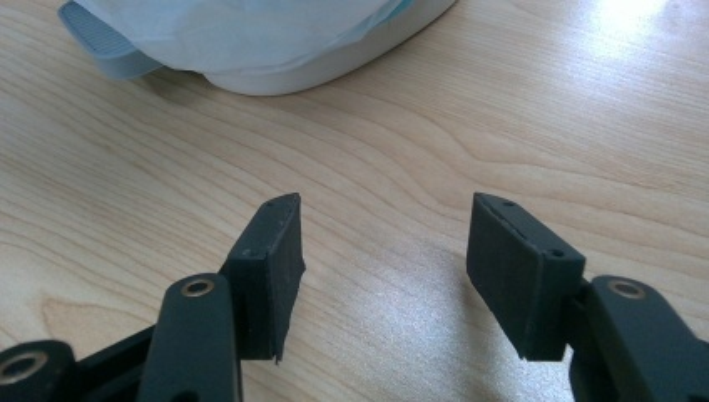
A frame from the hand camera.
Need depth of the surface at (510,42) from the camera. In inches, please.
6.9 inches.
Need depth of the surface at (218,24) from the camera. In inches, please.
4.4 inches.
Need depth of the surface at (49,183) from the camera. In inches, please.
5.8 inches.
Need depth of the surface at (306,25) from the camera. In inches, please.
4.6 inches.
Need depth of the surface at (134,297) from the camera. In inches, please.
4.6 inches.
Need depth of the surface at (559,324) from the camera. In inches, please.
2.8 inches.
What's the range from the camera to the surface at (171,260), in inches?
4.9 inches.
